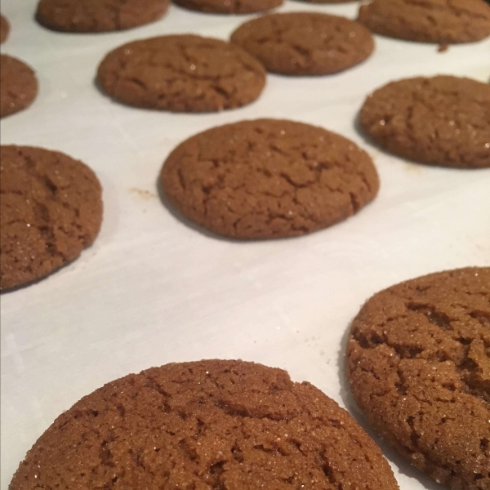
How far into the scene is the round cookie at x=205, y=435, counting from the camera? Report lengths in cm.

14.8 centimeters or so.

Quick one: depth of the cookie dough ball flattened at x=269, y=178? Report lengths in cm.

I'd say 21.4 centimeters.

